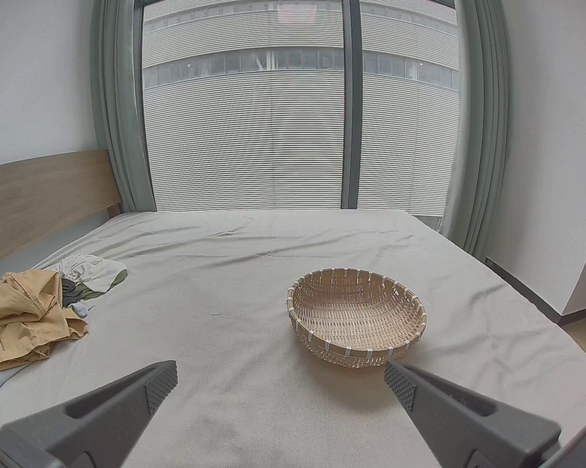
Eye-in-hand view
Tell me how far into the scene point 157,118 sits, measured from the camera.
The z-distance from the camera to point 157,118 is 1.315 metres.
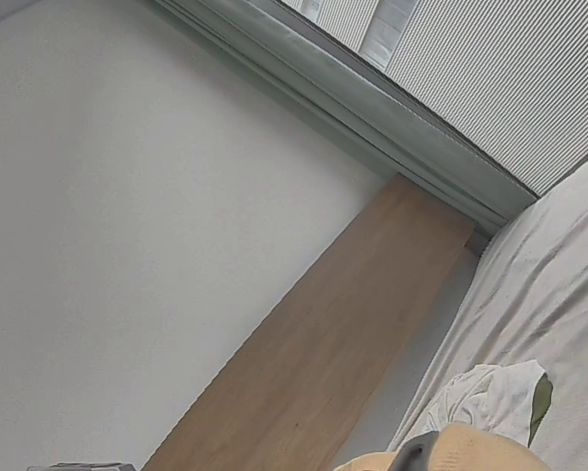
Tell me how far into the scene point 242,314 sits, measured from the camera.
The z-distance from the camera to point 242,314 is 1.238 metres.
